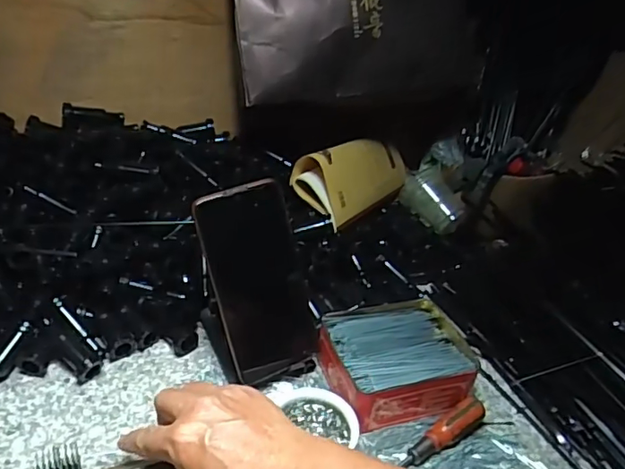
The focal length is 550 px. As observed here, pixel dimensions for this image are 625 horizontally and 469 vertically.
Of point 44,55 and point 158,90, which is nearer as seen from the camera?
point 44,55

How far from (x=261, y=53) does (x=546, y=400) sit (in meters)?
0.445

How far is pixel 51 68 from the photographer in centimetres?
61.2

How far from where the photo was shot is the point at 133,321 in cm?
52.2

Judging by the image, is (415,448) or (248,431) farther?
(415,448)

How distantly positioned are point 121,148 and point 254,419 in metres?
0.379

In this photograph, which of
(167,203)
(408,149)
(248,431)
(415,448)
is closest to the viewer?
(248,431)

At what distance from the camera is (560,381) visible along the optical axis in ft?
1.640

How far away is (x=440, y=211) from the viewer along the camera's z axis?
735mm

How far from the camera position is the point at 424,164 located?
2.638 feet

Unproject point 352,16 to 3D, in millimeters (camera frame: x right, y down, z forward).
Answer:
(43, -237, 597)

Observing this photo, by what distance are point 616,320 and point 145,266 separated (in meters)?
0.463

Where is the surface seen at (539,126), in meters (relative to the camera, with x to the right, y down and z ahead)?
(0.331, -0.157, 0.799)

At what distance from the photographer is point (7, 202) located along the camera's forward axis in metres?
0.560

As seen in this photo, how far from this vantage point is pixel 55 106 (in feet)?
2.066

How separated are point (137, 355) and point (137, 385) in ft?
0.117

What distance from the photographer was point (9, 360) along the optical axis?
1.544 feet

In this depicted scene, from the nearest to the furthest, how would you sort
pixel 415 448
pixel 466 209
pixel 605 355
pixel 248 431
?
pixel 248 431 < pixel 415 448 < pixel 605 355 < pixel 466 209

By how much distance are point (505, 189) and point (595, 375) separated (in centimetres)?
33.8

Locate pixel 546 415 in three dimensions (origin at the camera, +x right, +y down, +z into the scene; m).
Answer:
(0.210, 0.162, 0.491)

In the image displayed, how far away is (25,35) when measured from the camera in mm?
591

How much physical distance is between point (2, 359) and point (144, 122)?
31.7 centimetres

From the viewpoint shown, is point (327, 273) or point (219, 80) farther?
point (219, 80)
